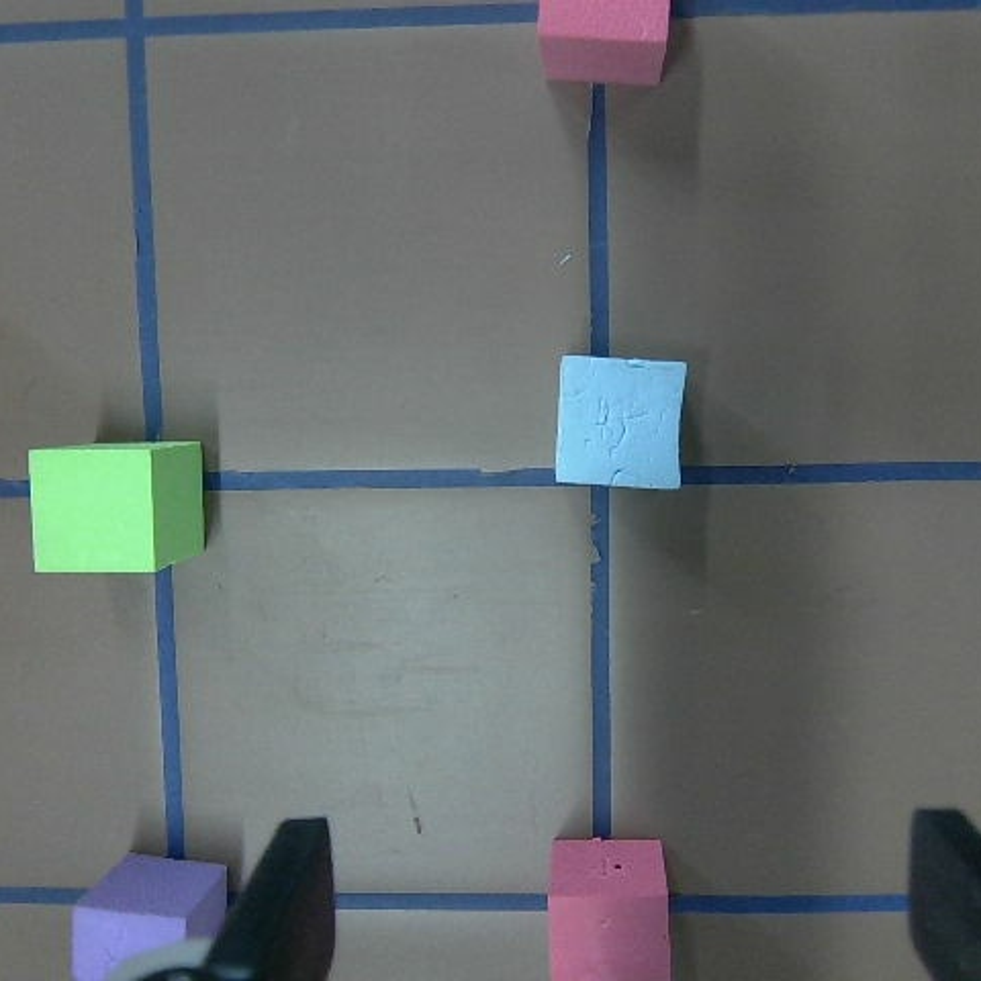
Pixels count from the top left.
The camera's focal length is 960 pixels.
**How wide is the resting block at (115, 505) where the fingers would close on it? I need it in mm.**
about 81 millimeters

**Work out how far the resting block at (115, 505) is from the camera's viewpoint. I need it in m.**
about 0.451 meters

